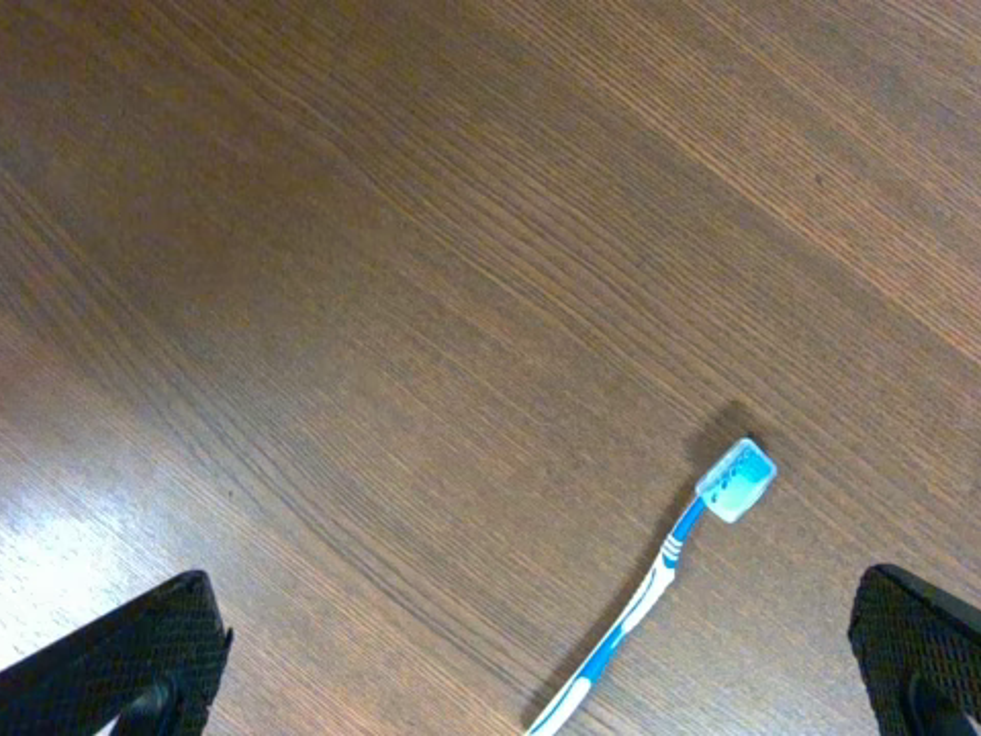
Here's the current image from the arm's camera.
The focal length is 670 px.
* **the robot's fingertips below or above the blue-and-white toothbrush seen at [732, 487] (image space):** below
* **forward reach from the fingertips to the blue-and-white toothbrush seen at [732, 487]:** 18.6 centimeters
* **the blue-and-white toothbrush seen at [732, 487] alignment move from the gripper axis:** right by 8.9 centimeters, then down by 11.6 centimeters
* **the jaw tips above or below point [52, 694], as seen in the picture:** above
